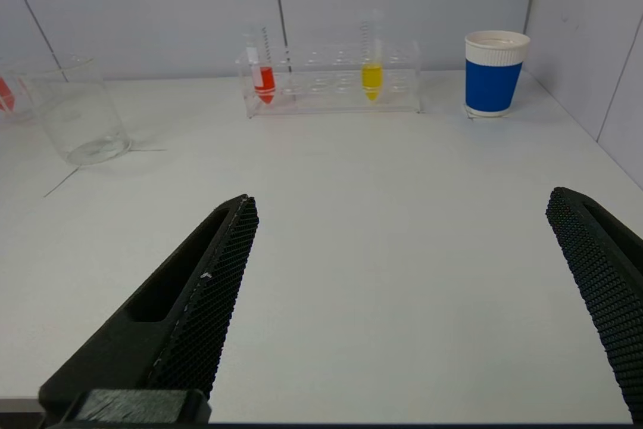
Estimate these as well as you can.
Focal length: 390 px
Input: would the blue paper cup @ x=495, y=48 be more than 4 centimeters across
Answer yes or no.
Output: yes
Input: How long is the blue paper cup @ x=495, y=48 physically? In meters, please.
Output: That's around 0.11 meters.
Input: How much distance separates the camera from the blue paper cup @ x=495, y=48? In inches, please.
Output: 17 inches or so.
